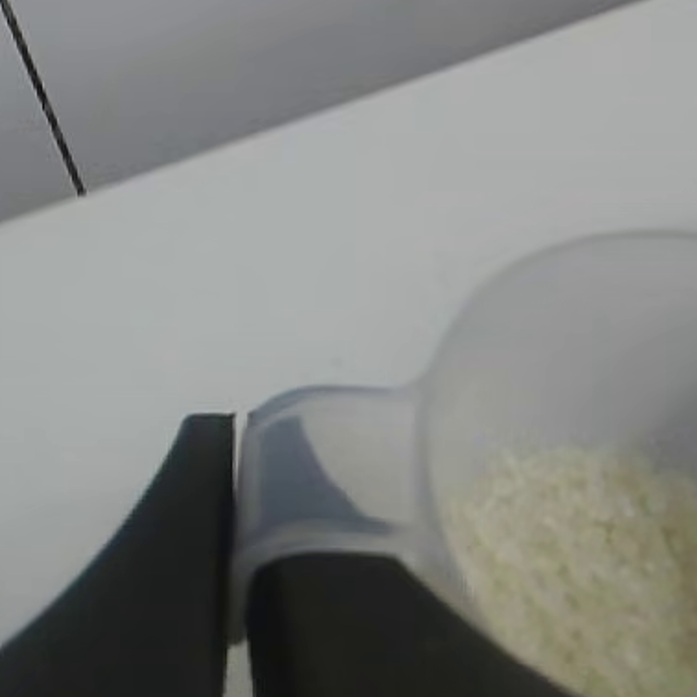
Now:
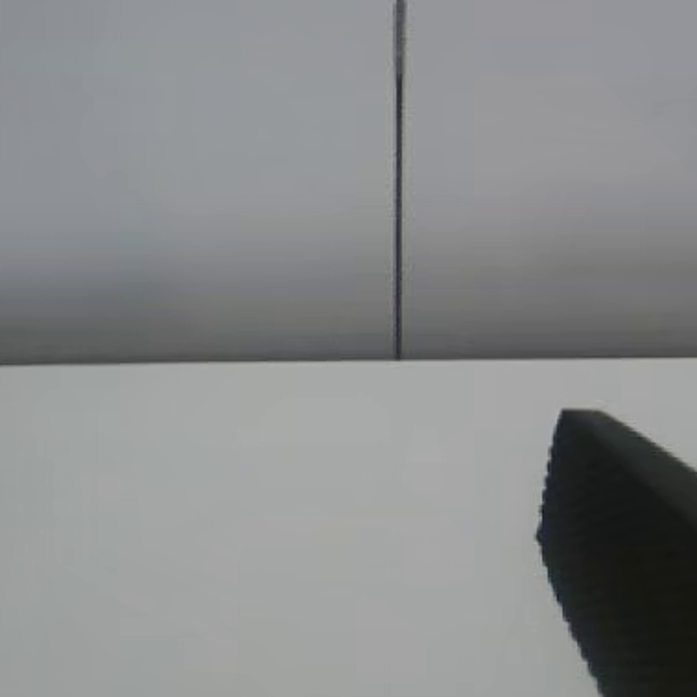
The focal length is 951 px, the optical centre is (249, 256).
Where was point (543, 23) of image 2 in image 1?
out of view
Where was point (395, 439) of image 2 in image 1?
[40, 303]
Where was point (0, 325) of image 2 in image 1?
out of view
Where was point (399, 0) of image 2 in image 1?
out of view
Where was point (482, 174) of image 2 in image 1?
out of view
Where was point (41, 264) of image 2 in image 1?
out of view
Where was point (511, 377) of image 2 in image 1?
[188, 189]
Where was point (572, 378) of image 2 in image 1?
[264, 165]
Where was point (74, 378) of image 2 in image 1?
out of view
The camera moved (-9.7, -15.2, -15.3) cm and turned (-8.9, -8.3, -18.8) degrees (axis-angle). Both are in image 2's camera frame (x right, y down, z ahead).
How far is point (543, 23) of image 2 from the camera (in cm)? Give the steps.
Same point in image 1: out of view, so can't triangulate
Depth by eye ≈ 45.6 cm
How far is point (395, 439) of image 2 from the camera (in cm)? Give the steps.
Same point in image 1: (40, 303)
Lens distortion: small
Corrected for the turn = (40, 303) rotated by (8.9, 8.3, 18.8) degrees = (198, 111)
Shift in y = 111 - 439 = -328 px
Pixels from centre = 111 - 256 = -145 px
Depth = (focal length × move down - pixels from centre × move ahead) / shift = (951 × (-15.2) - (-145) × (-15.3)) / (-328) = (-14455.2 - 2218.5) / (-328) = -16673.7 / (-328) = 50.8 cm
